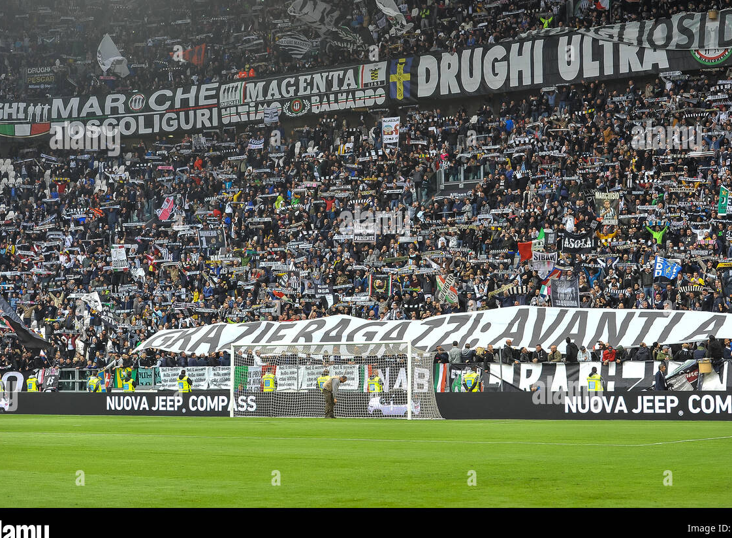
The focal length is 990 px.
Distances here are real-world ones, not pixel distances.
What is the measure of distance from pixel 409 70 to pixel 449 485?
105 ft

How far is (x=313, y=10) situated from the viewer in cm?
4492

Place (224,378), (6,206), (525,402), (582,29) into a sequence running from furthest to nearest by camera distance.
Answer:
(6,206)
(582,29)
(224,378)
(525,402)

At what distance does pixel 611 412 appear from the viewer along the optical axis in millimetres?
23487

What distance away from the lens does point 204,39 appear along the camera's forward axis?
47.0 m

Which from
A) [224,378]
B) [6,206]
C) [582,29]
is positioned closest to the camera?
[224,378]

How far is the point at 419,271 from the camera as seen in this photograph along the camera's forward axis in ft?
107

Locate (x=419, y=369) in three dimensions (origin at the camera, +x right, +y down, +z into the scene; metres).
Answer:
(1.45, 2.72, 26.77)

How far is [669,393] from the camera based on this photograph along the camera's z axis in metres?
22.9

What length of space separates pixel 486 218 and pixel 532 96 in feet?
23.9

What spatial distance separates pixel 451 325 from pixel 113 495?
20.0 m

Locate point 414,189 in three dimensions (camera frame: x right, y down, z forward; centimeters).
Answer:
(180, -290, 3632)

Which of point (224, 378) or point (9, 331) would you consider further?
point (9, 331)

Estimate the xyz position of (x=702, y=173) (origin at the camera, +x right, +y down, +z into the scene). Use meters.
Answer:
(10.59, -3.00, 30.96)

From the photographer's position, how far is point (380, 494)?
9.23 m

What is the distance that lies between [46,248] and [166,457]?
29.3 meters

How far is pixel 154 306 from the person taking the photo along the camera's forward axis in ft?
120

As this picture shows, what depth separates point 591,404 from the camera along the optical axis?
23.9 meters

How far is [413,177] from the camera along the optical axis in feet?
120

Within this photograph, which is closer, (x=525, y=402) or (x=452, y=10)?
(x=525, y=402)

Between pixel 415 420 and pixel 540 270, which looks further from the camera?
pixel 540 270

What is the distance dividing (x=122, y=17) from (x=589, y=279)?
1212 inches

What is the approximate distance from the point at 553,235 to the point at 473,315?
4504 millimetres
